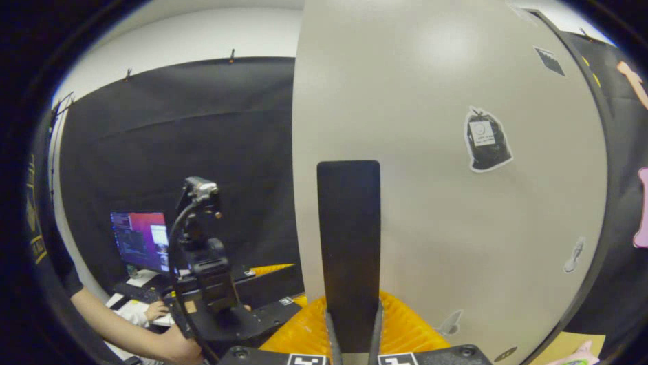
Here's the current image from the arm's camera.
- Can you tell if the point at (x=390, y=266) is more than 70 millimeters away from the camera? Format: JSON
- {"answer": true}
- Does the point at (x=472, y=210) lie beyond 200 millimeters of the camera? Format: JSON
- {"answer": false}
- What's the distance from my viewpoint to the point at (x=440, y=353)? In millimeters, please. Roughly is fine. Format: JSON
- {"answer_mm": 49}
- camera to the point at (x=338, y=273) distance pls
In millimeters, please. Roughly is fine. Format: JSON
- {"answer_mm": 107}
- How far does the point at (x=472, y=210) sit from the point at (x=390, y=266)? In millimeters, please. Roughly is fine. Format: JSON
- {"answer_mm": 71}
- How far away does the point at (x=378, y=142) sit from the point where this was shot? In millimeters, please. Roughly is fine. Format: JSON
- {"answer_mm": 142}
